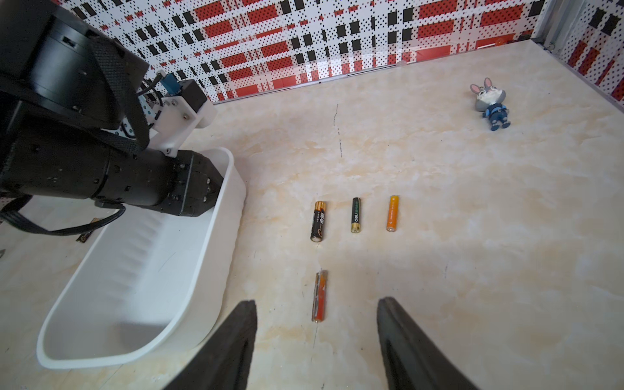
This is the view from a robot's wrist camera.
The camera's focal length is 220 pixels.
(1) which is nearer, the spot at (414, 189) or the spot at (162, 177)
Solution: The spot at (162, 177).
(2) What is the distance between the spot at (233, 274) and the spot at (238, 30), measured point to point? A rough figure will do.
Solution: Roughly 0.52 m.
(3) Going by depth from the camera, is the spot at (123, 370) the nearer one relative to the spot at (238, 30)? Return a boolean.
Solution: True
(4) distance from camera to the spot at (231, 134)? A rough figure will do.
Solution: Roughly 0.48 m.
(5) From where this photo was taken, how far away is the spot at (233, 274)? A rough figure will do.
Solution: Roughly 0.27 m.
